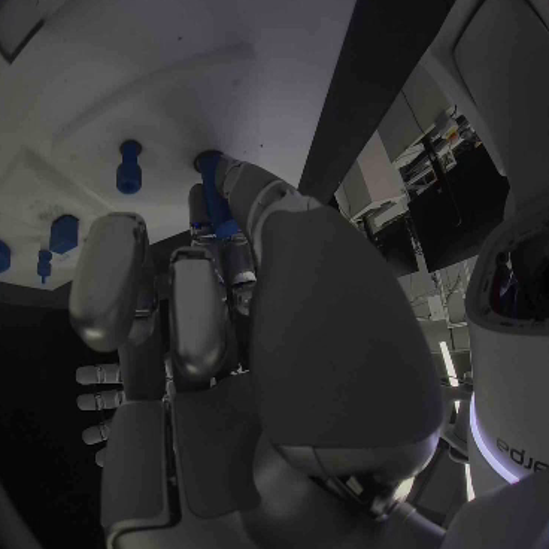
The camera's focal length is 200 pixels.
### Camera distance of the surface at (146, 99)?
6.5 cm

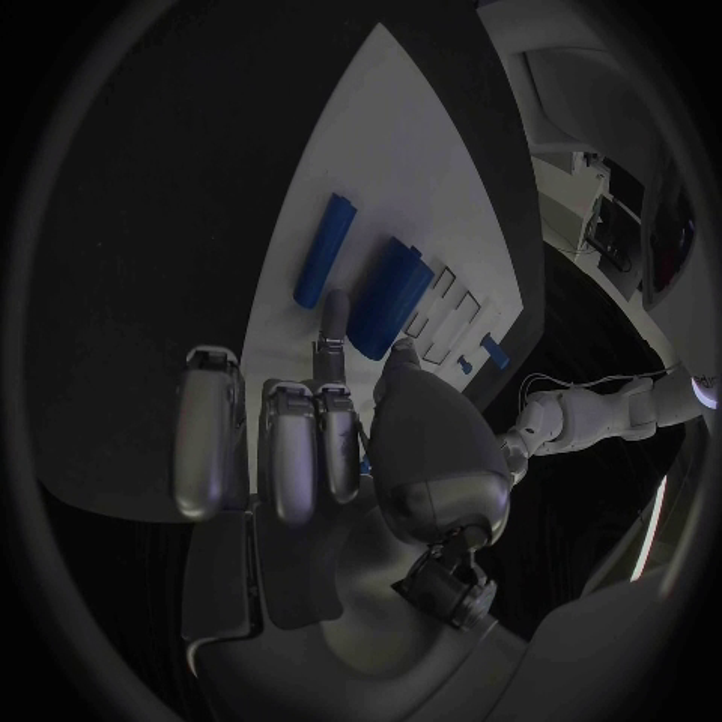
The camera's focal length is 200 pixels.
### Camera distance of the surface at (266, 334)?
12.2 cm

